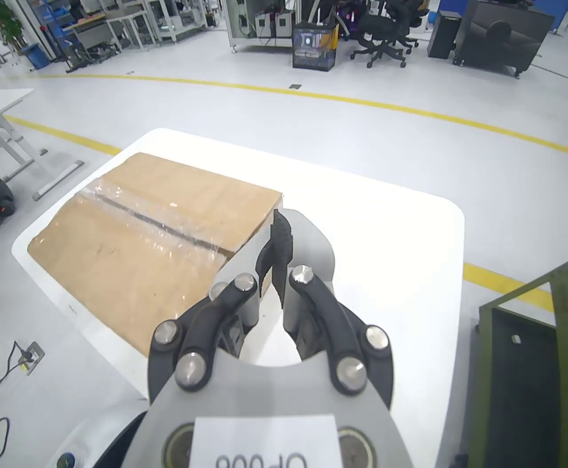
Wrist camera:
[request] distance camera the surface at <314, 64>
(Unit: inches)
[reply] Somewhere near 97.1 inches.
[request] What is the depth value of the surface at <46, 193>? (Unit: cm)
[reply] That's 159.3 centimetres.
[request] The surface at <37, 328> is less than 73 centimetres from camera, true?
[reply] No.
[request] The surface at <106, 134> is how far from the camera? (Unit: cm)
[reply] It's 203.1 centimetres away.
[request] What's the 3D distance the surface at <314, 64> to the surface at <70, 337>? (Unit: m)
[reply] About 3.274 metres.
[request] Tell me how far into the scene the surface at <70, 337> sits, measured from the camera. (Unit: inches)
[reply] Around 38.2 inches.
